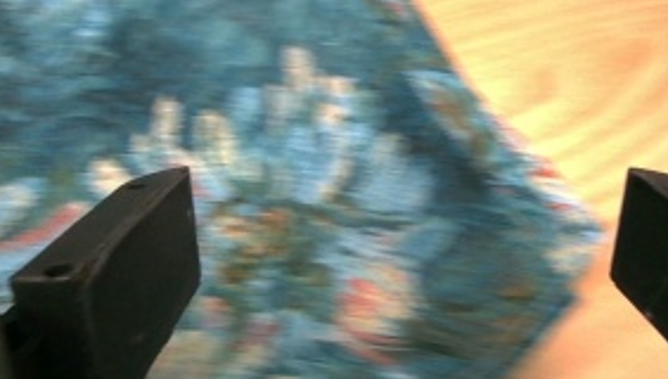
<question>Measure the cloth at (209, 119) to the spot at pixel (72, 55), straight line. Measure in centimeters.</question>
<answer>5.2 cm</answer>
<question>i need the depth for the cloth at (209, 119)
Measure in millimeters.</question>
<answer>Approximately 159 mm.</answer>
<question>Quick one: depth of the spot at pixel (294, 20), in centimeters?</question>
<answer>Looks like 16.3 cm.</answer>
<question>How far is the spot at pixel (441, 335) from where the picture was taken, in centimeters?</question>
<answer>Maybe 12.5 cm.</answer>
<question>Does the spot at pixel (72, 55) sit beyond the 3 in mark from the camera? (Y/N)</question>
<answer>Y</answer>
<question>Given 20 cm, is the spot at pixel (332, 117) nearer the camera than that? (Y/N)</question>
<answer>Y</answer>
